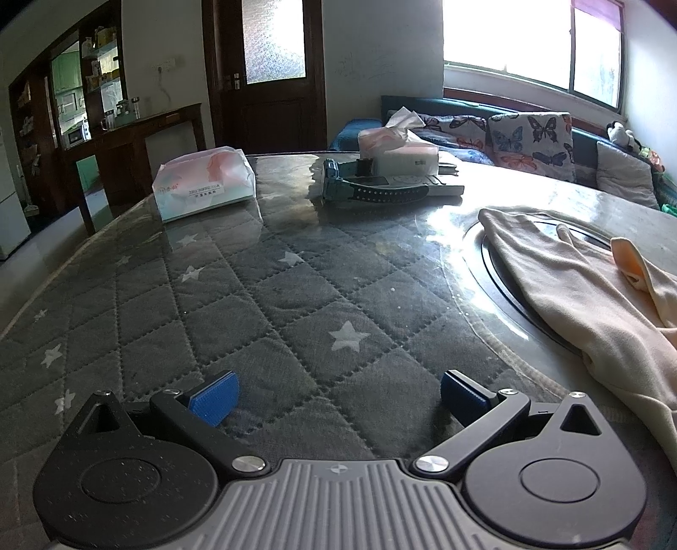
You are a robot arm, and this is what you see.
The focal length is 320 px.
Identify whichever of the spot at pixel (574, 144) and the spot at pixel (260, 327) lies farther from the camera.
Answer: The spot at pixel (574, 144).
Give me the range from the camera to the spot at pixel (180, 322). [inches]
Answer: 8.0 inches.
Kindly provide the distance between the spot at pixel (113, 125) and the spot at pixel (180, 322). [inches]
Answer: 103.0 inches.
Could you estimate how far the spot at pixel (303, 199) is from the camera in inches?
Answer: 14.4 inches.
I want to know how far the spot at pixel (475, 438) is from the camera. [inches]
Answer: 2.8 inches.
